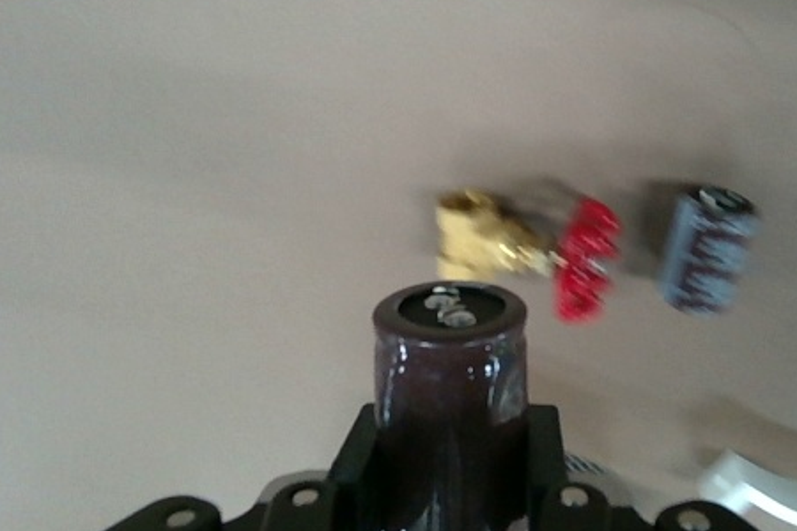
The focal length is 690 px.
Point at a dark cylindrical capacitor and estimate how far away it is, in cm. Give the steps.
Location: (452, 402)
Edge pixels: (382, 450), (525, 447)
Span in the image = sqrt((525 - 382)^2 + (450 - 447)^2) = 143 px
Actual span ≈ 2.8 cm
Distance from the camera = focal length * actual span / span in the image = 690 * 2.8 / 143 = 13.5 cm
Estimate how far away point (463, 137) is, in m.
0.288
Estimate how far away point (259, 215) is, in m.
0.316
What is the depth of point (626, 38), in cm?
26.4
